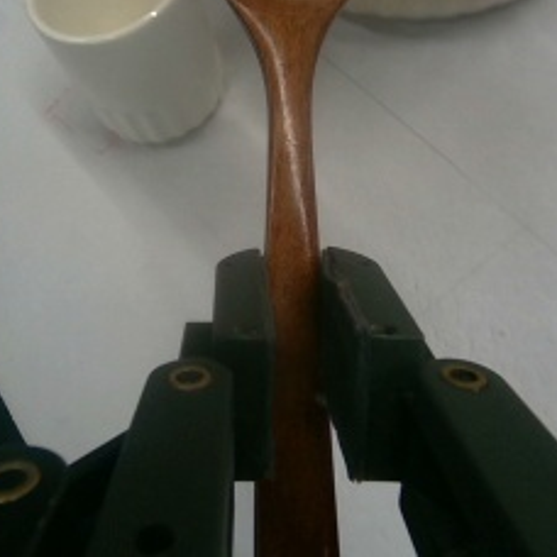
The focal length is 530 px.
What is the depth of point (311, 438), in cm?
8.9
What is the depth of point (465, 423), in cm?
6.1
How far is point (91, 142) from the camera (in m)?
0.251
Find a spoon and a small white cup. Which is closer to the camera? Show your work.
Spoon: at (291, 516), depth ~ 8.6 cm
Small white cup: at (108, 42), depth ~ 18.0 cm
Compare the depths: 8.6 < 18.0
Closer to the camera: spoon
